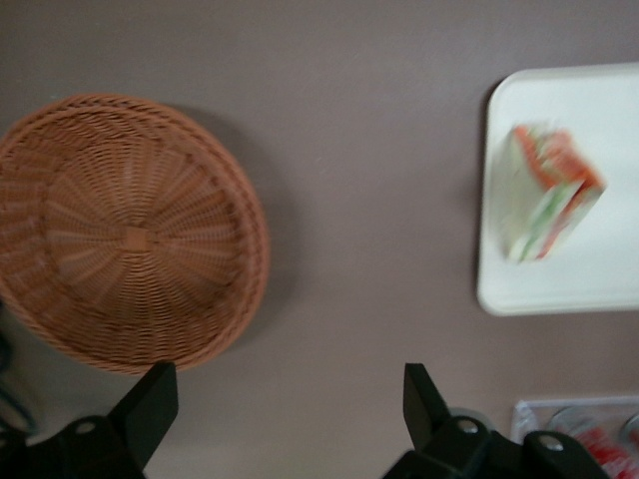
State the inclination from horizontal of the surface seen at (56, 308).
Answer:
58 deg
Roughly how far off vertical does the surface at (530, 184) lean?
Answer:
7 deg
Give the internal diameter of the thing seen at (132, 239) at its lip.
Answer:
27 cm
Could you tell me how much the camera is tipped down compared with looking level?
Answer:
75 deg
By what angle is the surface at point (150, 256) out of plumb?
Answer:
88 deg
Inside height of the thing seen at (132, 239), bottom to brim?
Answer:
4 cm
